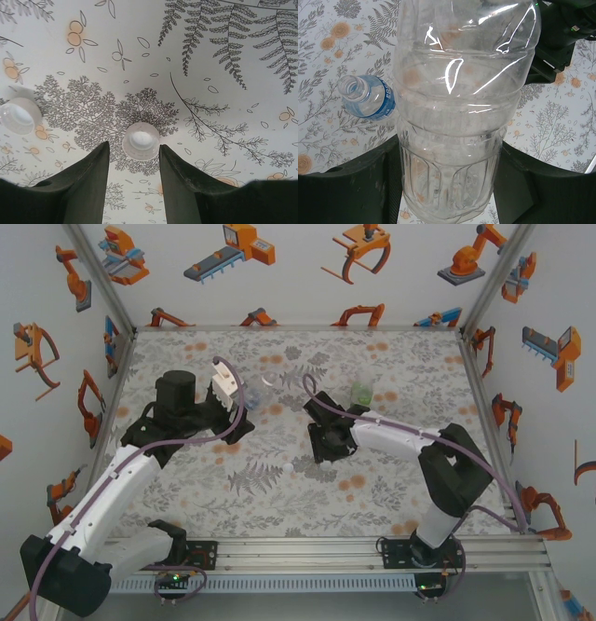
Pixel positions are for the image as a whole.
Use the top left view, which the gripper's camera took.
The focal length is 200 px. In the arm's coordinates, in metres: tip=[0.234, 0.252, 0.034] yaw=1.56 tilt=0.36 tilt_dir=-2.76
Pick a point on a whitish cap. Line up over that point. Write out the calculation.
Whitish cap: pixel (141, 140)
Spot straight below the gripper: (136, 136)
Offset right in the image ≈ 0.004 m
Offset up in the image ≈ -0.003 m
Image right, in the arm's axes = (cos(yaw), sin(yaw)) = (cos(1.56), sin(1.56)) = (0.011, 1.000)
Image up, in the arm's axes = (-sin(yaw), cos(yaw)) = (-1.000, 0.011)
Move = offset right · image right + offset up · image up = 0.004 · (0.011, 1.000) + (-0.003) · (-1.000, 0.011) = (0.003, 0.004) m
Goal = tip + move = (0.234, 0.252) + (0.003, 0.004) = (0.237, 0.256) m
Distance to move = √(0.003² + 0.004²) = 0.005 m
Lined up before the move (within 0.02 m)? 0.005 < 0.02, so yes
